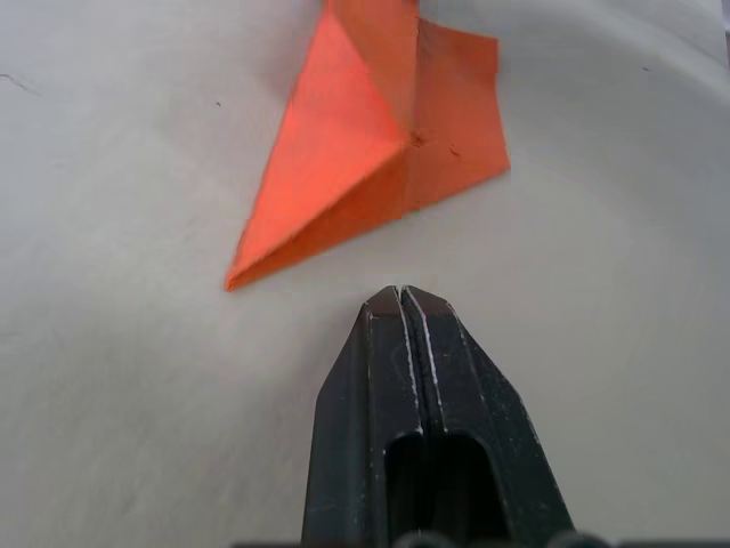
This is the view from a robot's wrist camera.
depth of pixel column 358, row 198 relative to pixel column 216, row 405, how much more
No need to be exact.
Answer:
21 mm
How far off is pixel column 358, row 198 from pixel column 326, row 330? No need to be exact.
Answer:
32 mm
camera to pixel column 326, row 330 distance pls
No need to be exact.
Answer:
93 mm
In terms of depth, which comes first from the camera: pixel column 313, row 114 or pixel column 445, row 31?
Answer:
pixel column 313, row 114
